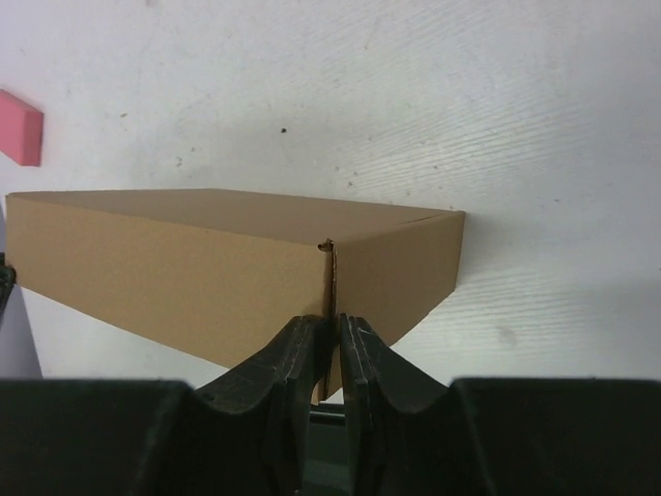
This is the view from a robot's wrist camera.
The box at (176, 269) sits 0.179 meters from the camera.
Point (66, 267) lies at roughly 0.234 meters from the camera.
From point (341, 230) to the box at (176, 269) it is 0.075 meters.
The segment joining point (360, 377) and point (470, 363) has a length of 0.252 meters.
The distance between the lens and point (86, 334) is 0.617 meters.
